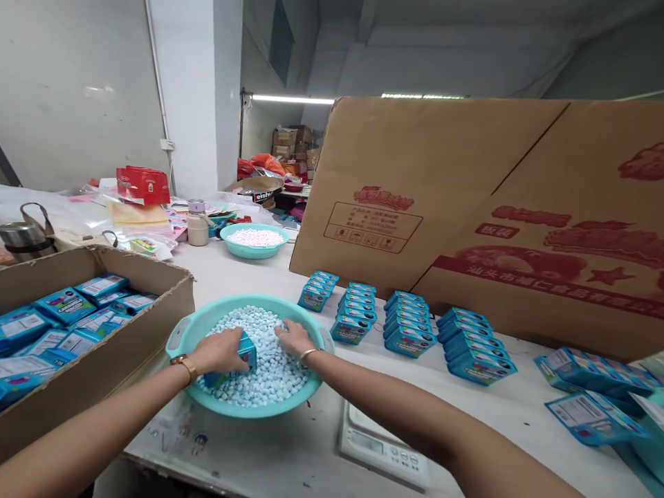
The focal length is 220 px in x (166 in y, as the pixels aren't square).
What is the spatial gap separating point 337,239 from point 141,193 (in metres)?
0.903

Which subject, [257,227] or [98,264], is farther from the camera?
[257,227]

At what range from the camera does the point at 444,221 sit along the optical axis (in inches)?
26.04

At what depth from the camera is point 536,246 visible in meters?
0.669

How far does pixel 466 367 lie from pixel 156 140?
2.138 m

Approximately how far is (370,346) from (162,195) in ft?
3.842

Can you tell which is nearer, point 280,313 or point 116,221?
point 280,313

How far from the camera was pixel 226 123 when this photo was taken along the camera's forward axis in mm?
1384

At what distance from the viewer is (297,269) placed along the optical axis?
852 mm

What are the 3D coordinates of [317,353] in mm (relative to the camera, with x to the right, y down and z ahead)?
(-25, 236, 375)

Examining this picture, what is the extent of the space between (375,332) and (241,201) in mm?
1457

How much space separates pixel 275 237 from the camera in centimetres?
100.2

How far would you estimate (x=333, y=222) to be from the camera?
2.331ft

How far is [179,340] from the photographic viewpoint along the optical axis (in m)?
0.358

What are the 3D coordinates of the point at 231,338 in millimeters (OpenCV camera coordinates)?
(-181, 219, 364)

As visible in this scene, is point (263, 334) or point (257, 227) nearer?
point (263, 334)

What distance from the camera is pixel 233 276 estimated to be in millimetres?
1005

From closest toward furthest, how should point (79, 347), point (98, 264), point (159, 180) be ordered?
1. point (79, 347)
2. point (98, 264)
3. point (159, 180)

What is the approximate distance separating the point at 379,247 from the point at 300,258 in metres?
0.275

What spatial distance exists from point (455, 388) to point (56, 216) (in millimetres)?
1273

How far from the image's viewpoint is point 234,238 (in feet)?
3.076

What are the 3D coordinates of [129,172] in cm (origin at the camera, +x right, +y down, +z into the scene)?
(-87.9, -45.6, 75.7)

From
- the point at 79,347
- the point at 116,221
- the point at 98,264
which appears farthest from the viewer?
the point at 116,221
